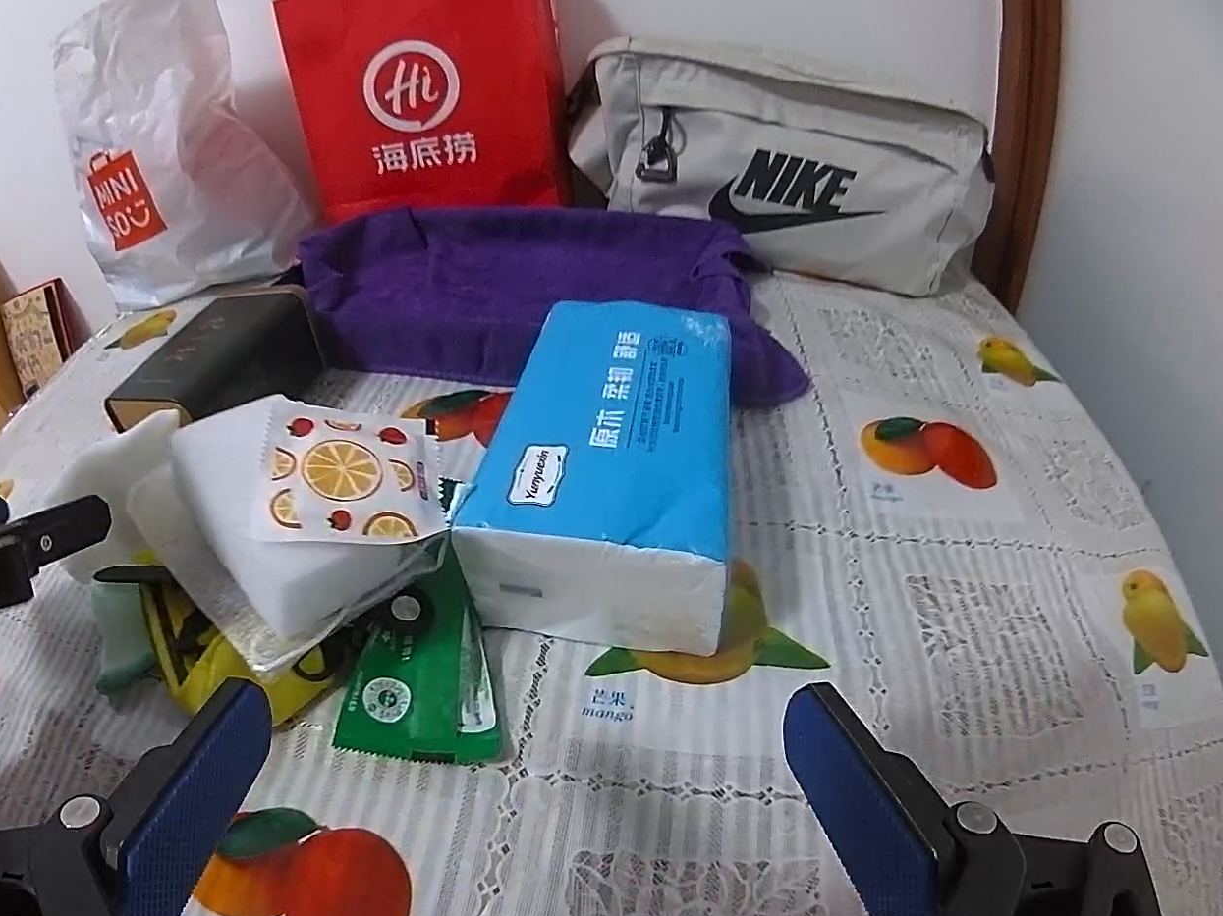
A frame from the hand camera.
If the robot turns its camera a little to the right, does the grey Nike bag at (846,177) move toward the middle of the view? yes
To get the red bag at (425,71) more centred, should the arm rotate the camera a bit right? no
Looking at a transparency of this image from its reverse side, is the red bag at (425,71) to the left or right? right
